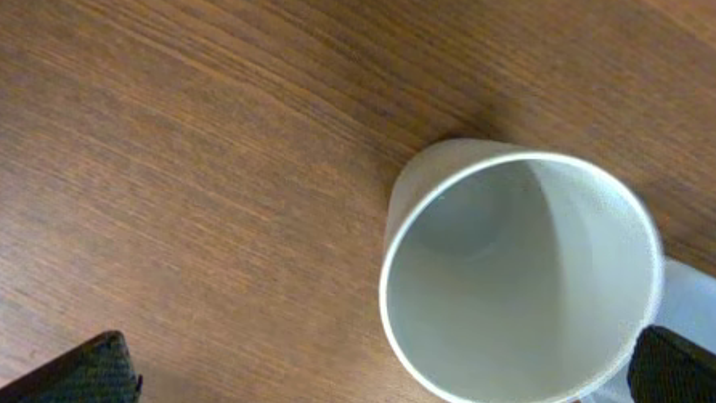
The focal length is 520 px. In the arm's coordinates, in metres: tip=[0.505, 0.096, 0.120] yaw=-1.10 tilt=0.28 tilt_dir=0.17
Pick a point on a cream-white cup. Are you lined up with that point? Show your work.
Cream-white cup: at (520, 281)
Spot straight below the gripper: (371, 271)
Error right in the image ≈ 0.059 m
Error up in the image ≈ -0.027 m
Image right, in the arm's axes = (cos(yaw), sin(yaw)) = (cos(-1.10), sin(-1.10)) = (0.454, -0.891)
Image up, in the arm's axes = (-sin(yaw), cos(yaw)) = (0.891, 0.454)
Move = error right * image right + error up * image up = 0.059 * (0.454, -0.891) + (-0.027) * (0.891, 0.454) = (0.003, -0.065) m
Goal = tip + move = (0.505, 0.096) + (0.003, -0.065) = (0.508, 0.031) m
Distance to move = sqrt(0.003^2 + (-0.065)^2) = 0.065 m
Lined up (within 0.02 m)? 0.065 >= 0.02, so no
